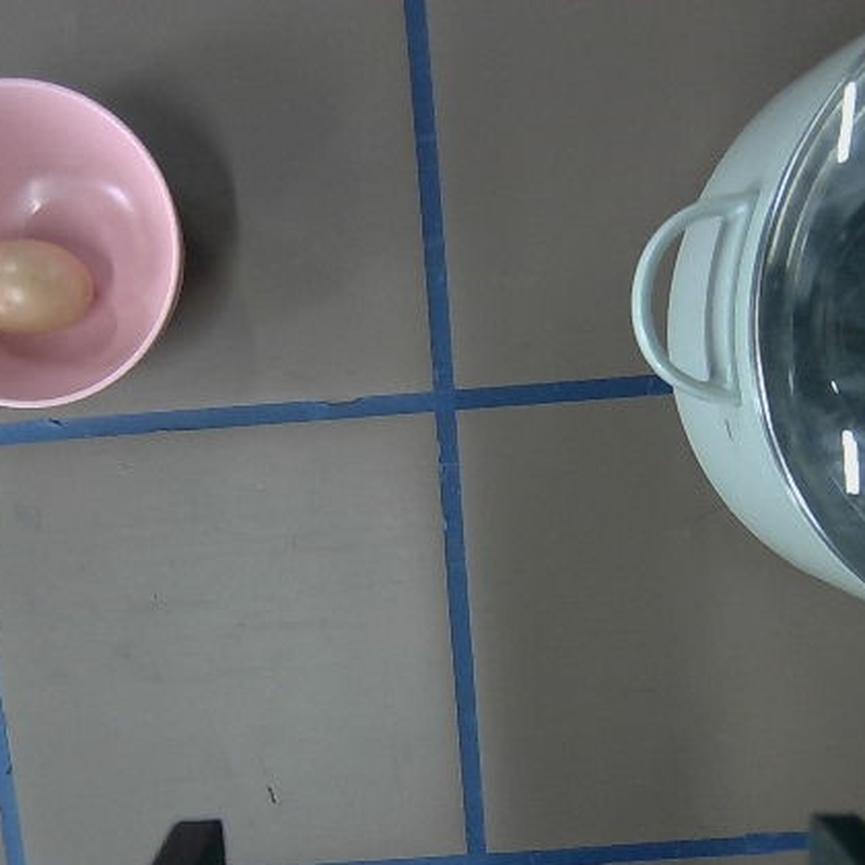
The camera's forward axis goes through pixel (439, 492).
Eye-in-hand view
Position of the egg w.r.t. the fingertips, camera axes x right, y down, z forward, in millimeters.
(-196, -149, 258)
